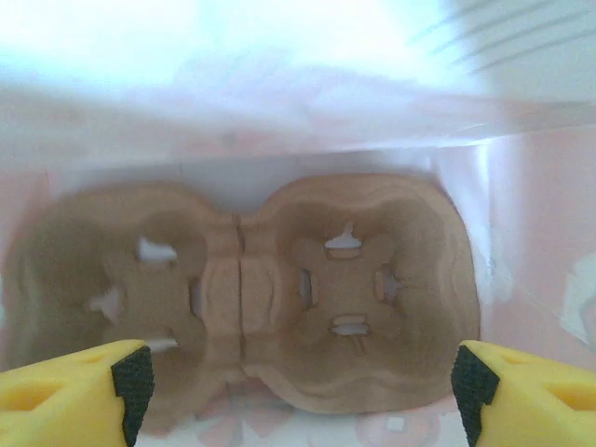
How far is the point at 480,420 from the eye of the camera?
0.081 m

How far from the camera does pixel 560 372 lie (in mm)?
73

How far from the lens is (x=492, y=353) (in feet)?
0.266

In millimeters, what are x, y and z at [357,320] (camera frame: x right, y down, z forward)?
(17, 31, 113)

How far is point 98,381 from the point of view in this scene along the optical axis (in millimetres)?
70

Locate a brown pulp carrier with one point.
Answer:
(345, 290)

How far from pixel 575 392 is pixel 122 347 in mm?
96

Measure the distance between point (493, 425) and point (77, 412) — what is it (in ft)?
0.268

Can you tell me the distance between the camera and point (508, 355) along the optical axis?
0.265 ft

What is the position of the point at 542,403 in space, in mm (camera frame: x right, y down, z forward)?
(41, 31, 62)

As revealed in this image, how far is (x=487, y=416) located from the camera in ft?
0.255

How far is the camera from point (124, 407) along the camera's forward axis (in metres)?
0.081

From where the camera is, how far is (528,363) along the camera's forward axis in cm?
7.6
